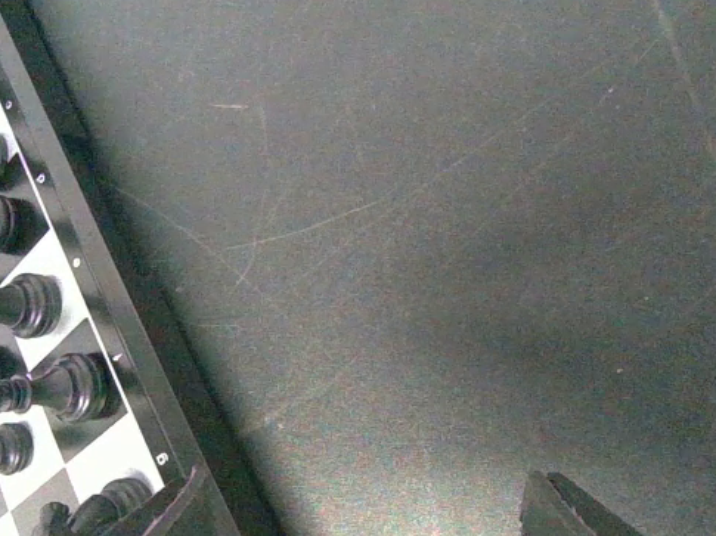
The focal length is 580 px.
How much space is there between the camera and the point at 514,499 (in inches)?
4.80

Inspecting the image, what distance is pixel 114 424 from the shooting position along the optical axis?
15.5cm

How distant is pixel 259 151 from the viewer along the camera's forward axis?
0.16 meters

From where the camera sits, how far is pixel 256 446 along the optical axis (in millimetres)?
153

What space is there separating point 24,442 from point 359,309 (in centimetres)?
11.1

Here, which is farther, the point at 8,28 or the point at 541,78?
the point at 8,28

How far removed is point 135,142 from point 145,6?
0.04 meters

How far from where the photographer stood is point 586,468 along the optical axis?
0.12m

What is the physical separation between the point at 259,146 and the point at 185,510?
10.7 centimetres

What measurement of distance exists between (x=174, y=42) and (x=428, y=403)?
0.431 ft

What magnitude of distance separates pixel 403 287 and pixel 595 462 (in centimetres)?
5.6

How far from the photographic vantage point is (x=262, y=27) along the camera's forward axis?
16.3 centimetres

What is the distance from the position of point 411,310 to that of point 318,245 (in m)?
0.03

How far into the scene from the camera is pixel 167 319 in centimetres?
16.5

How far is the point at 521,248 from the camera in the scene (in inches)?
4.97

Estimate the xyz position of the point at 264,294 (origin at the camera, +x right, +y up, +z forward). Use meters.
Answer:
(-0.025, -0.007, 0.156)

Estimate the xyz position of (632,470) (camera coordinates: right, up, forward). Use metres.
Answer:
(0.055, -0.040, 0.112)

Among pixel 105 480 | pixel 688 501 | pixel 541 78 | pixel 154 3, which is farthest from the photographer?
pixel 154 3

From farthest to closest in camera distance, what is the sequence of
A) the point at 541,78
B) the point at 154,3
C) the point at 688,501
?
the point at 154,3
the point at 541,78
the point at 688,501

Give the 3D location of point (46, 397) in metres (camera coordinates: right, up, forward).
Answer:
(-0.083, -0.034, 0.149)

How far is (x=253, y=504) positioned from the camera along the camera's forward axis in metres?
0.15

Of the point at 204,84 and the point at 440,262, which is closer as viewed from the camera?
the point at 440,262

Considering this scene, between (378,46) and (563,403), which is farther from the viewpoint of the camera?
(378,46)
